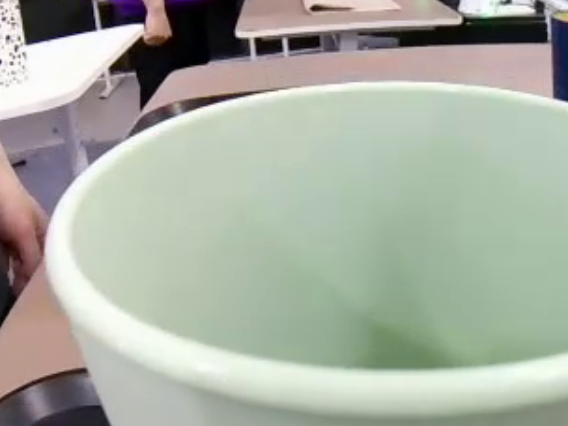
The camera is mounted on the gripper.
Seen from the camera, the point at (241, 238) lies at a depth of 12.0 cm.
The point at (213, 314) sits 12.0 cm from the camera.
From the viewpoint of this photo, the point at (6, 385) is 33.1 cm away.
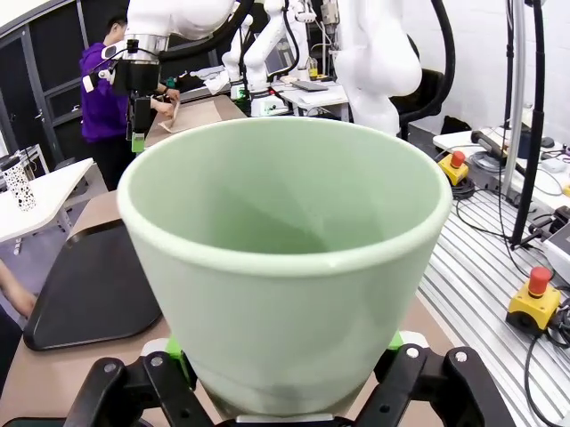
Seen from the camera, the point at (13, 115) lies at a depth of 322.5 cm.
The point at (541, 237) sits 54.1 cm from the camera.
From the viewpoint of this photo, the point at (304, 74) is 254.5 cm away.
